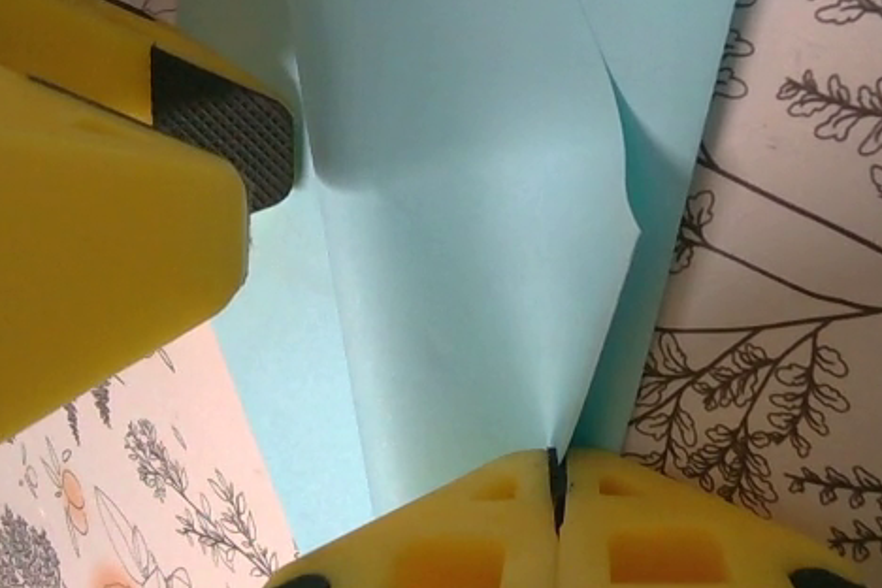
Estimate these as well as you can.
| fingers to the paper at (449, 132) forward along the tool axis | 0.7in. |
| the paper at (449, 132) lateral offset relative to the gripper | Left by 0.5in. |
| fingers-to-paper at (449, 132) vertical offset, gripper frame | Up by 1.6in. |
